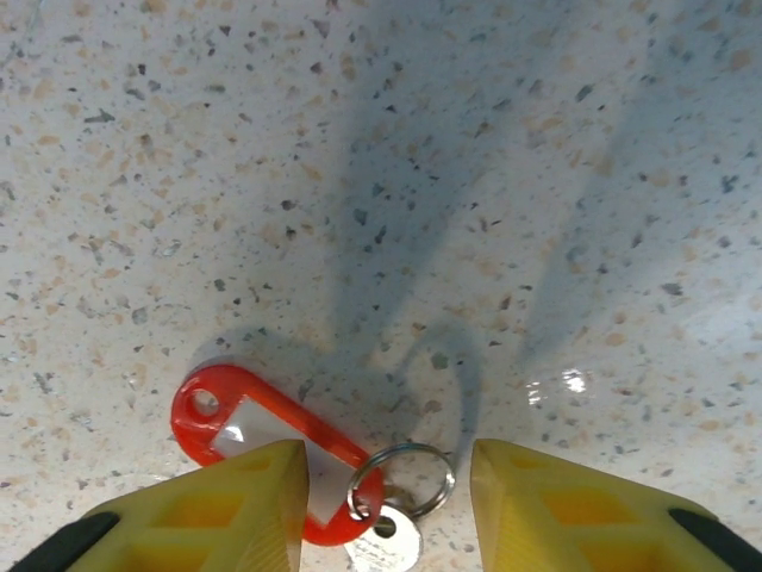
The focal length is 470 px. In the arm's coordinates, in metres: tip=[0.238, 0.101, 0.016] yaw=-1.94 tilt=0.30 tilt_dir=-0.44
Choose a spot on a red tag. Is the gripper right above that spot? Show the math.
Red tag: pixel (229, 384)
Spot straight below the gripper: (388, 447)
Gap right in the picture ≈ -0.033 m
Gap up in the picture ≈ 0.015 m
Picture right, in the arm's axes = (cos(yaw), sin(yaw)) = (cos(-1.94), sin(-1.94)) = (-0.361, -0.933)
Picture up, in the arm's axes = (-sin(yaw), cos(yaw)) = (0.933, -0.361)
Move = gap right × picture right + gap up × picture up = -0.033 × (-0.361, -0.933) + 0.015 × (0.933, -0.361) = (0.026, 0.025) m
Goal = tip + move = (0.238, 0.101) + (0.026, 0.025) = (0.264, 0.126) m
Distance to move = √(0.026² + 0.025²) = 0.036 m
Lined up (within 0.02 m)? 0.036 ≥ 0.02, so no
